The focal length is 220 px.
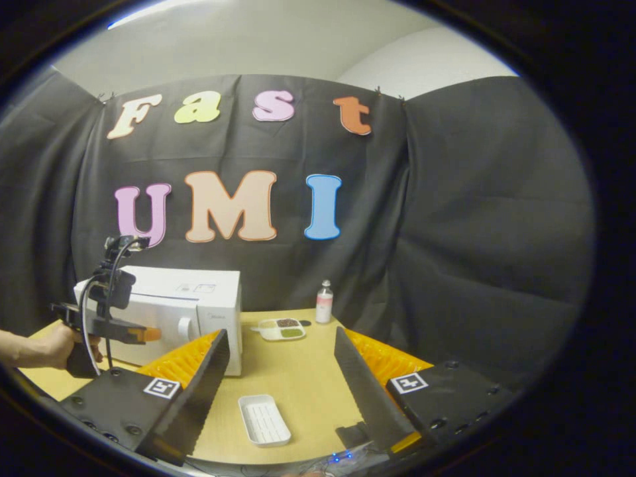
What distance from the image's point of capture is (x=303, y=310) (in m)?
0.907

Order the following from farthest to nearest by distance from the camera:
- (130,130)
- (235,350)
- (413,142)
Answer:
(413,142) → (130,130) → (235,350)

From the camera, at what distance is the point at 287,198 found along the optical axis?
86.3 centimetres

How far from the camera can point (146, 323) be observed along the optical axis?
316 millimetres

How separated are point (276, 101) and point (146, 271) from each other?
99.5cm

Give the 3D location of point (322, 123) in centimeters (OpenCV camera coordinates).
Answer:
(4.6, -61.6, 87.0)

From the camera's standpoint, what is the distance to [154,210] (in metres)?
0.660

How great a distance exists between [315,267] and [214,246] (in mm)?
445

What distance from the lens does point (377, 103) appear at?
914 millimetres

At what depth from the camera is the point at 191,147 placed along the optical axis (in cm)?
70.7

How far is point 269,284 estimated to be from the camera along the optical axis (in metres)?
0.866

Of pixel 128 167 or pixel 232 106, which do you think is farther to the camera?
pixel 232 106

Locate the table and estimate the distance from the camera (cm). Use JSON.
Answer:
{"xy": [292, 371], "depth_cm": 48.1}

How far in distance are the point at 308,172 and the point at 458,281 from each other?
0.800m

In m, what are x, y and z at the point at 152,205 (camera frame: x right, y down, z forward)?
(-0.663, -0.160, 0.654)

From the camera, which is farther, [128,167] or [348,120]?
[348,120]

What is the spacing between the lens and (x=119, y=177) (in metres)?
0.553

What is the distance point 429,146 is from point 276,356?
1.133 metres
